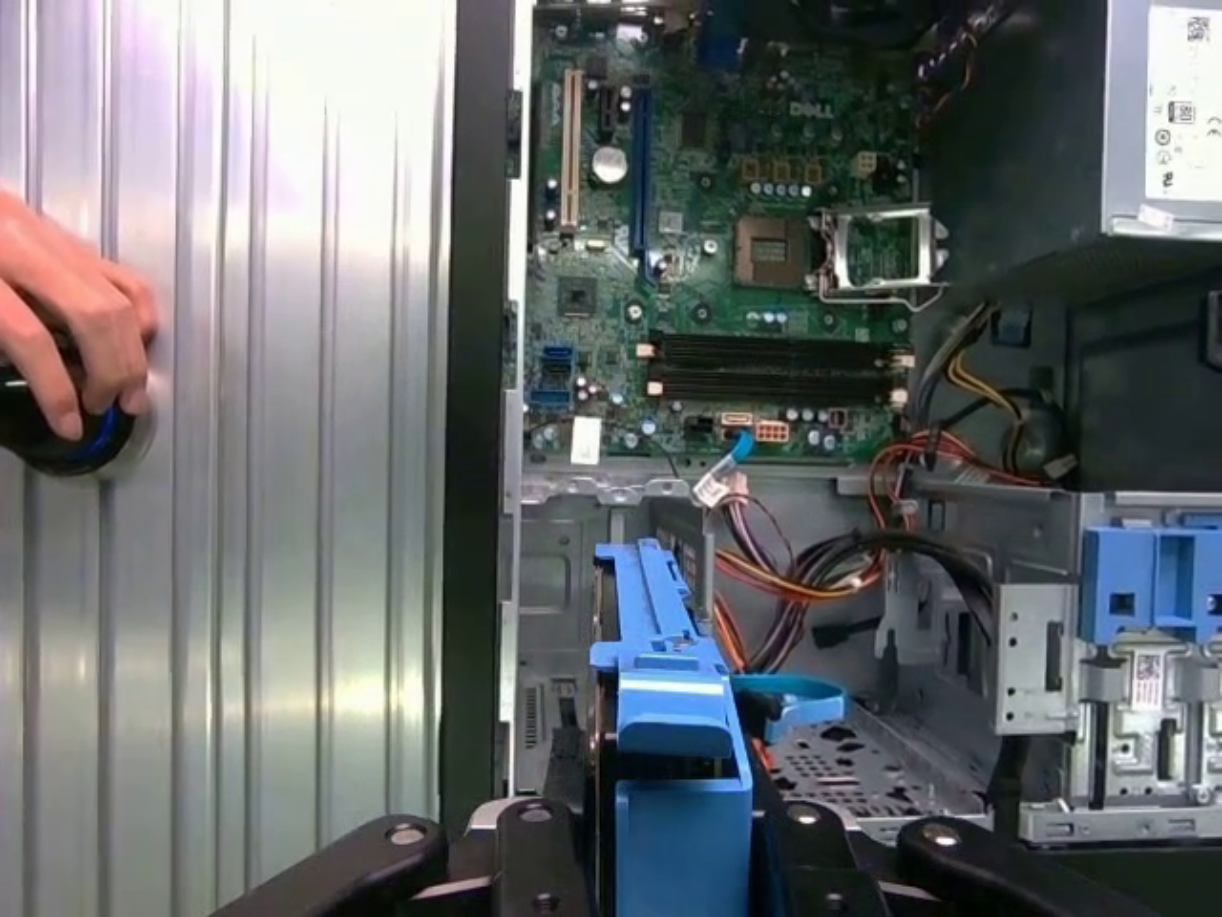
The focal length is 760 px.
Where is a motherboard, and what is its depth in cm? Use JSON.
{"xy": [684, 323], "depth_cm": 43.0}
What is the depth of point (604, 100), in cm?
41.5
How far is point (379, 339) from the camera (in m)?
0.432
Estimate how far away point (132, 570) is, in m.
0.420
